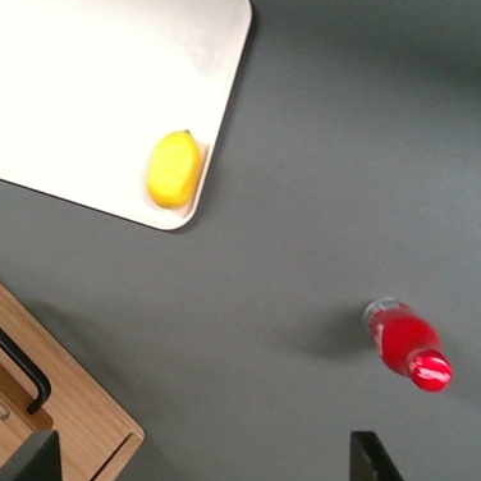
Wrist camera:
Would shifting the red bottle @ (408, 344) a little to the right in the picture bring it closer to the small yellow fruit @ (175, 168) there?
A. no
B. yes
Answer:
A
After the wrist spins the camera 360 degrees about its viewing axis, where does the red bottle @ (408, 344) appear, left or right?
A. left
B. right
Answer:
B
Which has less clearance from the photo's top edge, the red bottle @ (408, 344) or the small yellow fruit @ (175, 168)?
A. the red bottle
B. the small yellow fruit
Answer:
B
